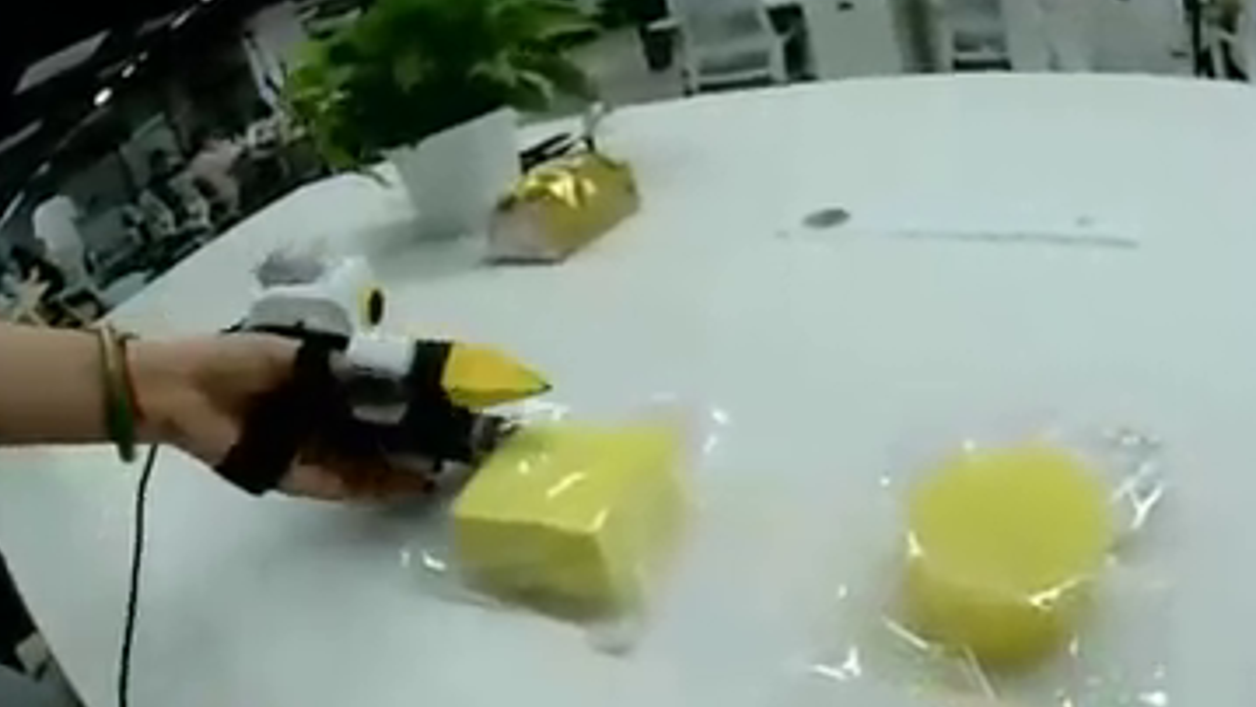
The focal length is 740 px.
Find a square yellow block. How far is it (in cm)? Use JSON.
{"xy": [565, 519], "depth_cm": 29.7}
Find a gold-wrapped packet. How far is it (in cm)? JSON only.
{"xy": [572, 197], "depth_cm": 66.4}
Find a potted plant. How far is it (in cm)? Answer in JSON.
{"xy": [488, 29], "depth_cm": 71.8}
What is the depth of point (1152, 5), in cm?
201.3
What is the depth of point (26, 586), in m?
0.480
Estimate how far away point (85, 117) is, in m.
4.137
